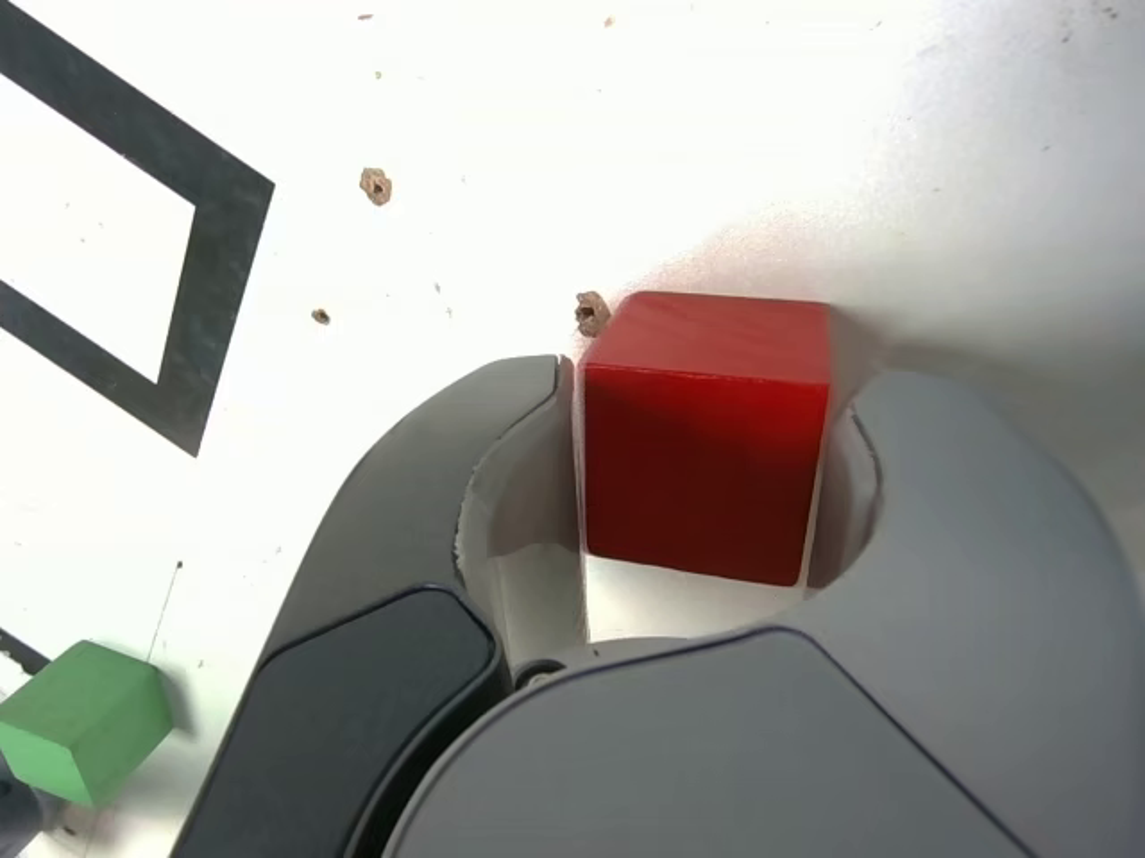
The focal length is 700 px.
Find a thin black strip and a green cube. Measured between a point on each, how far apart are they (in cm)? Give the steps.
Thin black strip: pixel (228, 195), depth ≈ 16.7 cm
Green cube: pixel (81, 724), depth ≈ 25.7 cm
Gap across the image ≈ 19.3 cm
Depth gap = 25.7 − 16.7 = 9.0 cm
Distance = √(gap across the image² + depth gap²) = √(19.3² + 9.0²) = 21.3 cm
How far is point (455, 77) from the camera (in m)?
0.14
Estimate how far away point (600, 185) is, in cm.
14.0
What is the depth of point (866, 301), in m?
0.14
